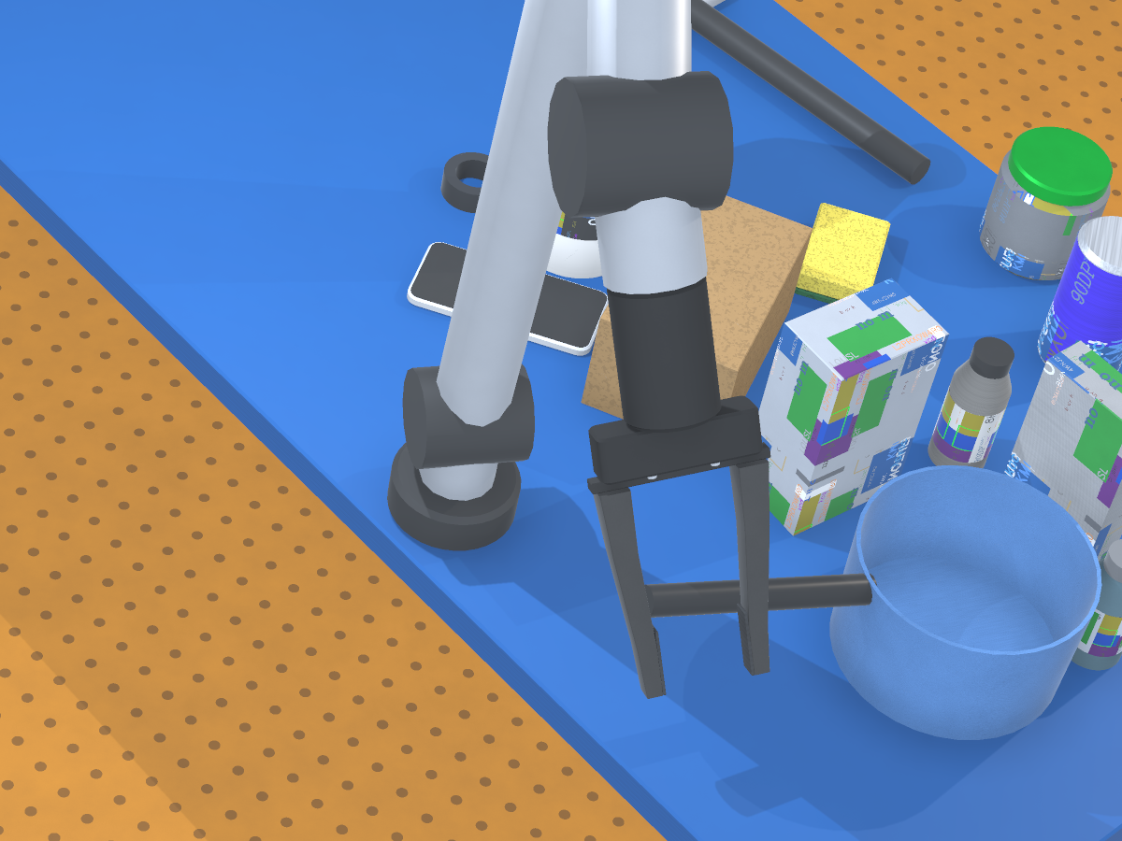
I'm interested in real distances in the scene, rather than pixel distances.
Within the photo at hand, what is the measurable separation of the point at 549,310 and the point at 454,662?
63.4cm

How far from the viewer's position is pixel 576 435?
2175mm

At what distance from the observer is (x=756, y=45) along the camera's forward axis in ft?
8.156

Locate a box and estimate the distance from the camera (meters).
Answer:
(846, 401), 2.049 meters

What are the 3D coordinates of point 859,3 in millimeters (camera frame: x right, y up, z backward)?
(361, 504, -3604)

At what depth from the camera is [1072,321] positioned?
2257 mm

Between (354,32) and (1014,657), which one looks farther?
(354,32)

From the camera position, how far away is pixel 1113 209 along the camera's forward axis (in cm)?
340.6

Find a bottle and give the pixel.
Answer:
[973, 406]

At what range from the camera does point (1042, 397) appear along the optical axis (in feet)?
6.834

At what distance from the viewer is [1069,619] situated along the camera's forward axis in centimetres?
207.4

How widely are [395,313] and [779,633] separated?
1.287ft

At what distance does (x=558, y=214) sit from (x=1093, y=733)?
0.538m

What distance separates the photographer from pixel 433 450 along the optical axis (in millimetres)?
2009

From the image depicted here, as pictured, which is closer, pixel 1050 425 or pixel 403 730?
pixel 1050 425

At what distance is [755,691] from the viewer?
203.3cm

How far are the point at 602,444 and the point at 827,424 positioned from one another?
1.831 ft

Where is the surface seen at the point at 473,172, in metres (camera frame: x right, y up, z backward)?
(-0.069, 0.195, -2.350)

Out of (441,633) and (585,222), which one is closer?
(585,222)
